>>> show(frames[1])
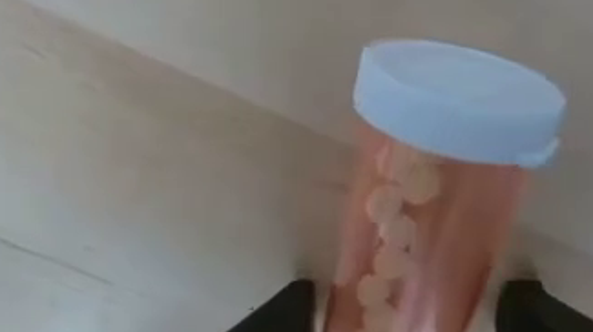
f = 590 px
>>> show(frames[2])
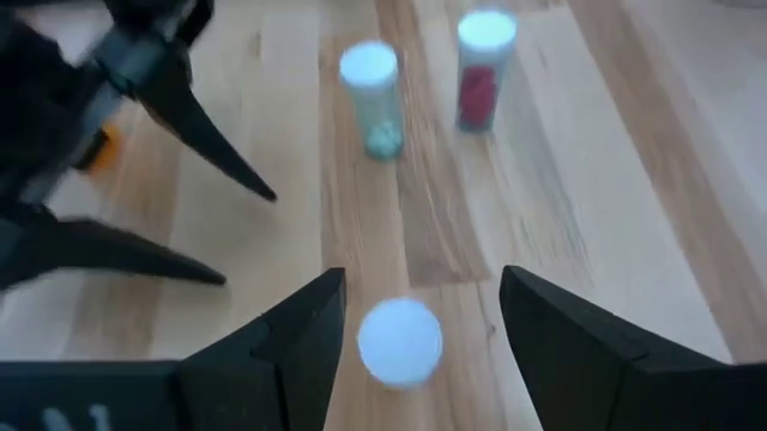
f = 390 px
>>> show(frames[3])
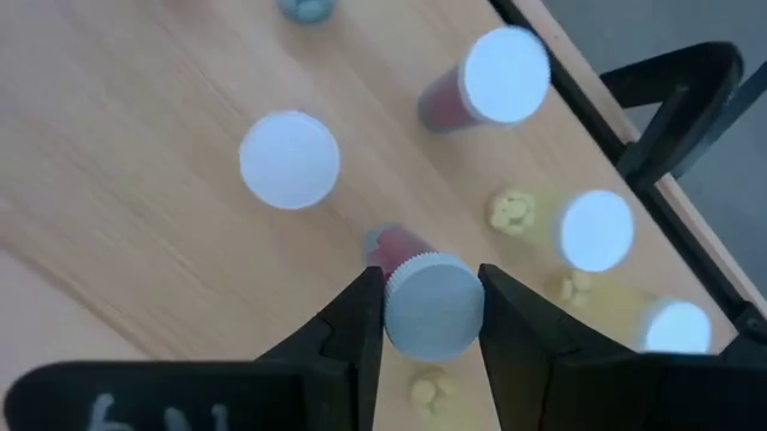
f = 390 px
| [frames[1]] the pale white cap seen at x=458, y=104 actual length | 30 millimeters. |
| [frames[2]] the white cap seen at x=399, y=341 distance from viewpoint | 121 millimeters. |
